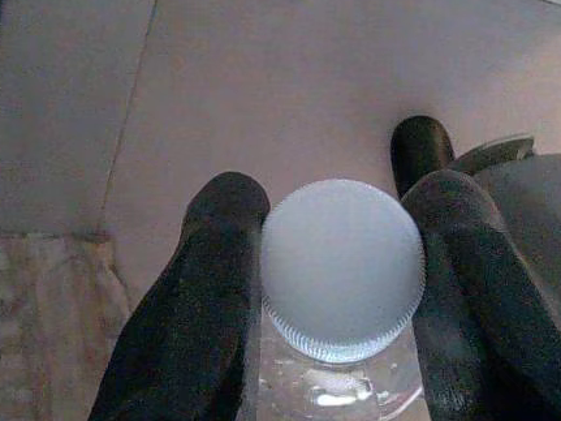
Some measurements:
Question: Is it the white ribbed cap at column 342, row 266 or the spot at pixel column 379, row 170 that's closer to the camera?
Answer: white ribbed cap at column 342, row 266

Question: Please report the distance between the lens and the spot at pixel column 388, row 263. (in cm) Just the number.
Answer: 8

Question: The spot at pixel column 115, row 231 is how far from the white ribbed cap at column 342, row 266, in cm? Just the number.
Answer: 62

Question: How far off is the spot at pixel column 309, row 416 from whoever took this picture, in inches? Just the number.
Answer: 5

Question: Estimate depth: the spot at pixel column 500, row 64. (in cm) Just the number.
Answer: 57

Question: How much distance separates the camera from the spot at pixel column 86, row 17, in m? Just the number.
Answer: 0.62

